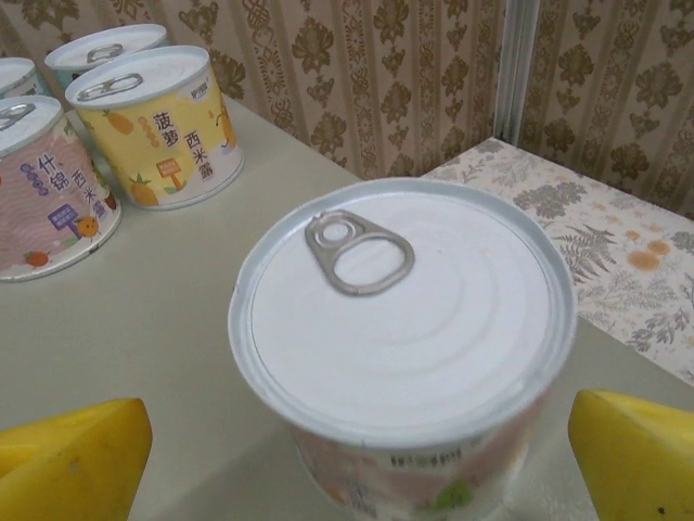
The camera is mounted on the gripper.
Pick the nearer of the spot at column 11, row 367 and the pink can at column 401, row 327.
The pink can at column 401, row 327.

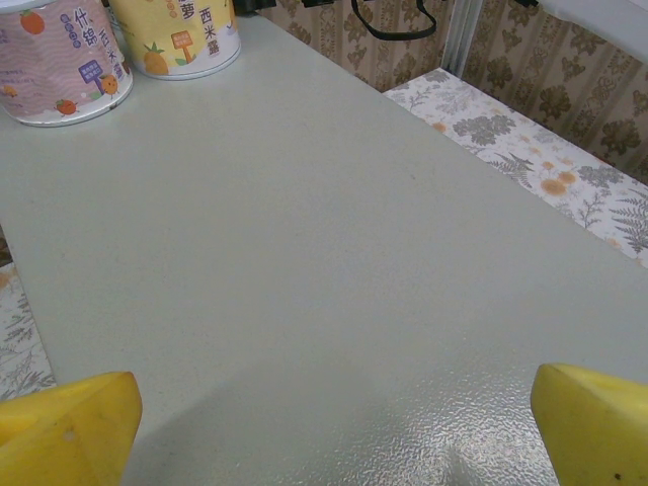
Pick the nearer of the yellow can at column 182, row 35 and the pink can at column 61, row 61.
The pink can.

